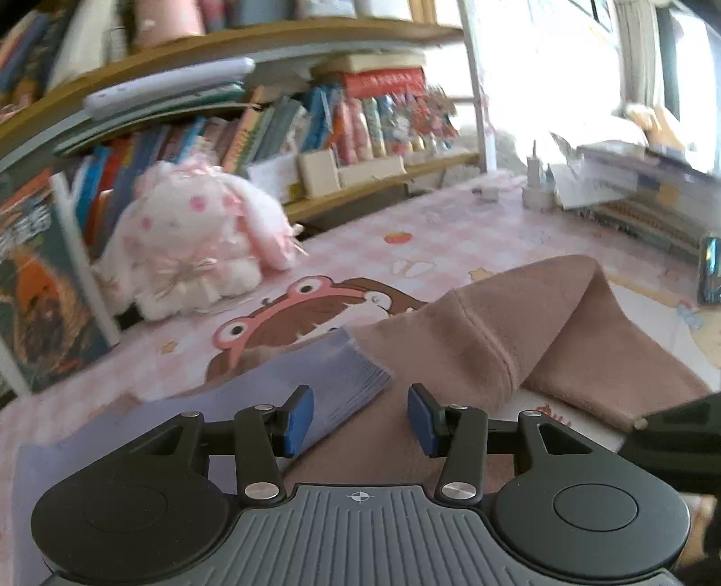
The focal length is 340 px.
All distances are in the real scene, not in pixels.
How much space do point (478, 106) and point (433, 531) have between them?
72.5cm

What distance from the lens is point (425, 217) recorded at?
47.1 cm

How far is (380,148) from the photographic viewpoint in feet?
1.773

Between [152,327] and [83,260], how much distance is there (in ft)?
0.396

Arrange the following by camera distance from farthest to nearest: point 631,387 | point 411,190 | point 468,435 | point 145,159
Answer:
point 411,190 → point 145,159 → point 631,387 → point 468,435

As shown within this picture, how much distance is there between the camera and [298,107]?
0.467 metres

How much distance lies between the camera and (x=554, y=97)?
1.034m

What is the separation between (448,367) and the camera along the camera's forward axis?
17.5 cm

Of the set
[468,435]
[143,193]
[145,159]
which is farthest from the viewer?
[145,159]

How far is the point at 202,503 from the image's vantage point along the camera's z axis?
52 millimetres

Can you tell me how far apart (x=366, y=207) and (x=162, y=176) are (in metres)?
0.343

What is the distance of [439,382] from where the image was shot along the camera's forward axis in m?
0.169

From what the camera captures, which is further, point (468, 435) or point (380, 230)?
point (380, 230)

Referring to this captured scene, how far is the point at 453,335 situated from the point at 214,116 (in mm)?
463

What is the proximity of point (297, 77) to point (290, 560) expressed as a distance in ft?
2.246

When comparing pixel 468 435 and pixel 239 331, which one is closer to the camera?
pixel 468 435

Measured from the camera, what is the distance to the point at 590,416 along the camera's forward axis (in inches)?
6.65

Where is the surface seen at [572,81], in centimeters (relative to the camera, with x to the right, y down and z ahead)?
(98.7, -107.7, 107.2)

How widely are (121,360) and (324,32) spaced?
529mm

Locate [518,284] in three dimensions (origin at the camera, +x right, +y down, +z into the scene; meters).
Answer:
(0.099, -0.017, 0.197)

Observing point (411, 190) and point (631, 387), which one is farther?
point (411, 190)

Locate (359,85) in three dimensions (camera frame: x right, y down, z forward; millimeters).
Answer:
(-4, -403, 506)

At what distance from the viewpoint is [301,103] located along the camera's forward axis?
466 millimetres
